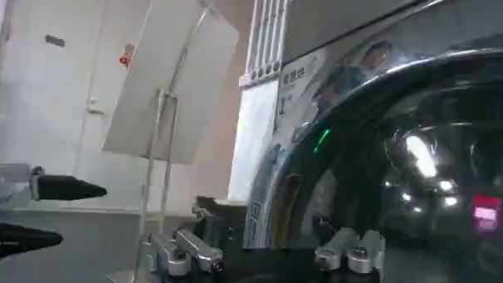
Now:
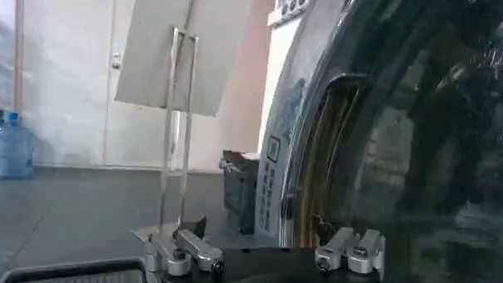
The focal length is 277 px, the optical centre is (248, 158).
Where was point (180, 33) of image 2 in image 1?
[165, 95]
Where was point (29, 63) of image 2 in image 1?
[2, 106]
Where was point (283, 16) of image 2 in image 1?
[252, 80]
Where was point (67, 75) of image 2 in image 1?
[40, 118]
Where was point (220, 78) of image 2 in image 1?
[197, 132]
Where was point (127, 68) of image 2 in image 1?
[116, 122]
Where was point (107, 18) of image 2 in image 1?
[87, 68]
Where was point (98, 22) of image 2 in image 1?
[78, 70]
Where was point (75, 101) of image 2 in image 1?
[46, 143]
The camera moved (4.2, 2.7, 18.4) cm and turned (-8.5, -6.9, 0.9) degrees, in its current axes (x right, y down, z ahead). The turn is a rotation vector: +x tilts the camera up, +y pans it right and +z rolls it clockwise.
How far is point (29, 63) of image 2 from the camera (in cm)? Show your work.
In image 1: (2, 106)
Lens distortion: small
Corrected for the turn = (2, 106) rotated by (8.5, 6.9, -0.9) degrees = (48, 72)
Parallax in x = 48 - 29 = 19 px
Pixels from centre = 48 - 248 = -200 px
Depth = (focal length · move right - pixels from centre · move ahead) / parallax = (277 · 4.2 - (-200) · 18.4) / 19 = (1163.4 - (-3680)) / 19 = 4843.4 / 19 = 254.9 cm
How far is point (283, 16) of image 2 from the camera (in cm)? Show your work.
In image 1: (252, 80)
Lens distortion: small
Corrected for the turn = (252, 80) rotated by (8.5, 6.9, -0.9) degrees = (285, 32)
Parallax in y = 32 - 16 = 16 px
Pixels from centre = 32 - 158 = -126 px
Depth = (focal length · move down - pixels from centre · move ahead) / parallax = (277 · 2.7 - (-126) · 18.4) / 16 = (747.9 - (-2318.4)) / 16 = 3066.3 / 16 = 191.6 cm
